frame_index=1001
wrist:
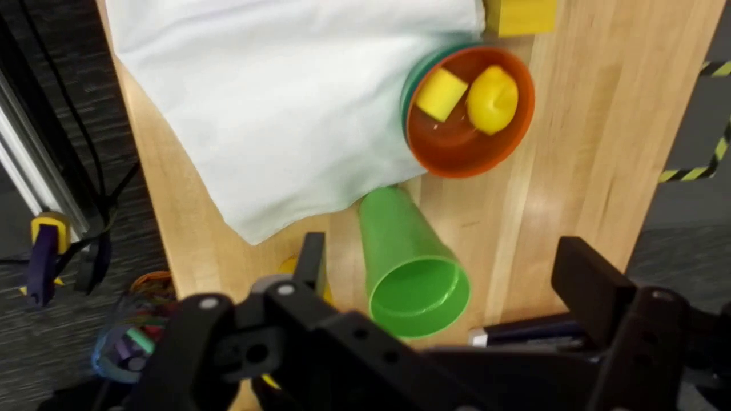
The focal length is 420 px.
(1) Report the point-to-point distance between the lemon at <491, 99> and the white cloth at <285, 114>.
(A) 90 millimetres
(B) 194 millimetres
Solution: B
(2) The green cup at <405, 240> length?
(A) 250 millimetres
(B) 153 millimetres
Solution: B
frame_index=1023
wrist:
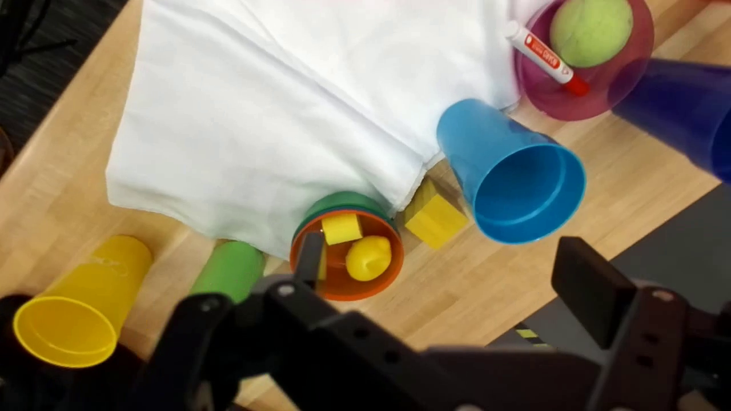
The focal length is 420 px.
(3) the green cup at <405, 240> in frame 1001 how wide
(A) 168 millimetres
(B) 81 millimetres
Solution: B
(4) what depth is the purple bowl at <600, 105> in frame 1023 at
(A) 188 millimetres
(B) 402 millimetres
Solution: B
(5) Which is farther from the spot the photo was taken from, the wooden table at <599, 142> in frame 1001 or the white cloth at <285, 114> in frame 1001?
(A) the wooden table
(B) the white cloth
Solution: A
